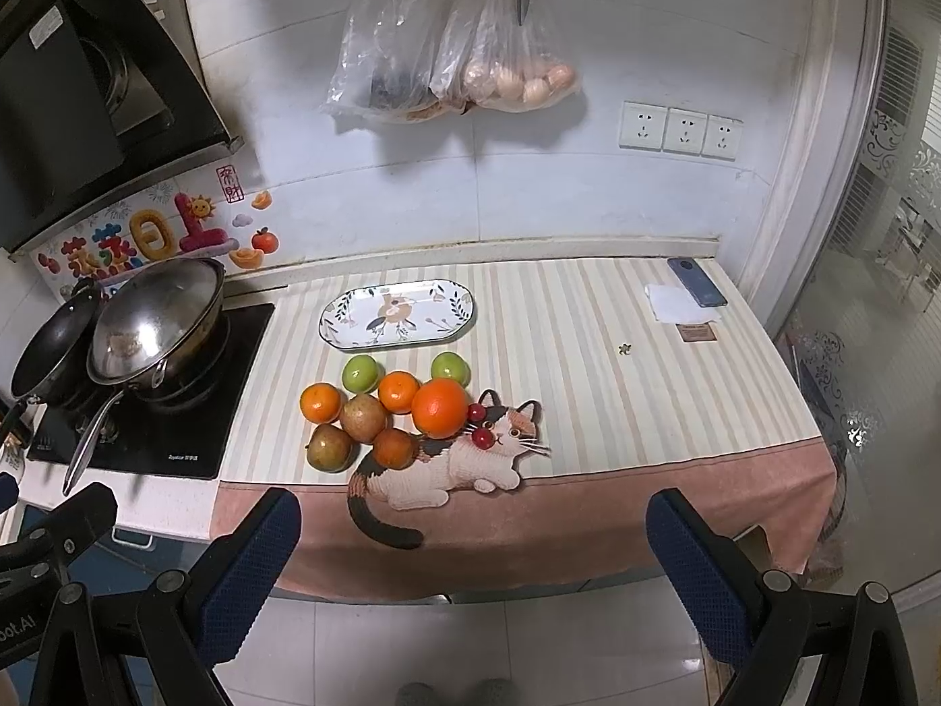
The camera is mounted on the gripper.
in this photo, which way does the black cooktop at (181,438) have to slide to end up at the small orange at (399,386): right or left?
right

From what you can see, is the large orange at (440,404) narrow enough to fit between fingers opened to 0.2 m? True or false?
true

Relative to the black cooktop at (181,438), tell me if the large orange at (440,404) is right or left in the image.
right

